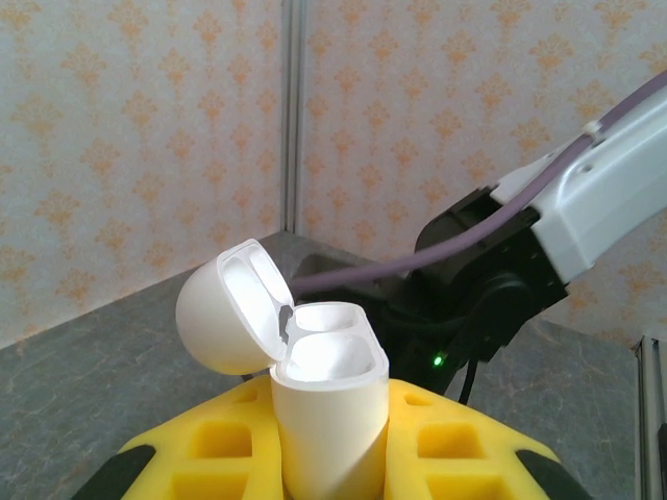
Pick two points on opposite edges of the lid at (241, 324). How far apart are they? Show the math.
True size ≈ 2.0 cm
Endpoints: (207, 264), (266, 367)
Size in the image = √((266 − 207)² + (367 − 264)²) = 119 px
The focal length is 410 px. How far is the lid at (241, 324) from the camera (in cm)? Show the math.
Distance from the camera = focal length × true size ÷ size in the image = 410 × 2.0 ÷ 119 = 6.9 cm
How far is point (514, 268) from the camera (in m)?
0.222
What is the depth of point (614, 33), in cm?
56.5
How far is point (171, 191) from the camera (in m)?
0.719
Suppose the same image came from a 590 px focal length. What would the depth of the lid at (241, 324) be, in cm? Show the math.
Distance from the camera = focal length × true size ÷ size in the image = 590 × 2.0 ÷ 119 = 9.9 cm
